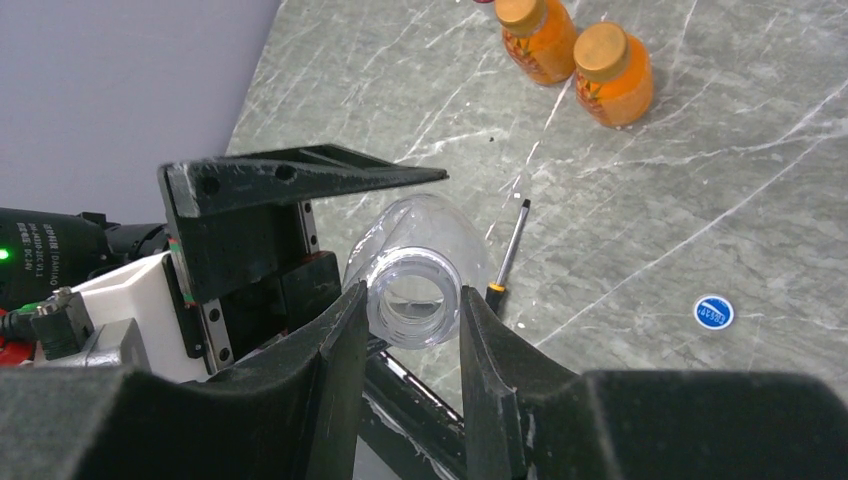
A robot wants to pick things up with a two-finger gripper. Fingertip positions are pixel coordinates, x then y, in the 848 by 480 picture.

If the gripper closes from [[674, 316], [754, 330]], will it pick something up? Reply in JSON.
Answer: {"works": true}

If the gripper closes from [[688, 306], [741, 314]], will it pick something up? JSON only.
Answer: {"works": true}

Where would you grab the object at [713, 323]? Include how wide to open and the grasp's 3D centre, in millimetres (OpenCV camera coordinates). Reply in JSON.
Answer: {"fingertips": [[684, 307], [745, 318]], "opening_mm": 46, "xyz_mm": [250, 66, 382]}

